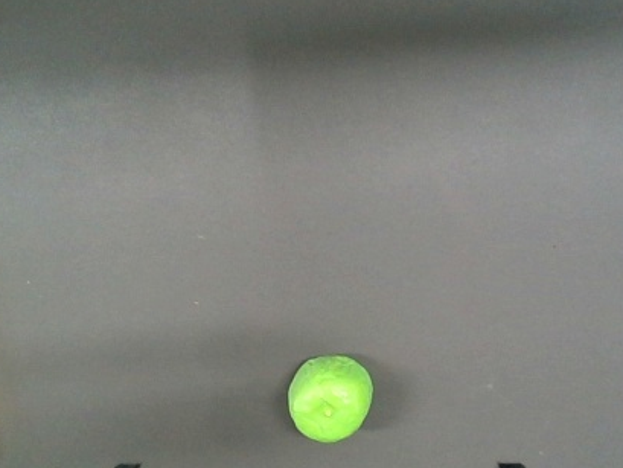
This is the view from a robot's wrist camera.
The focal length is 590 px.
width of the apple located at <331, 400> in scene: 7.5 centimeters.
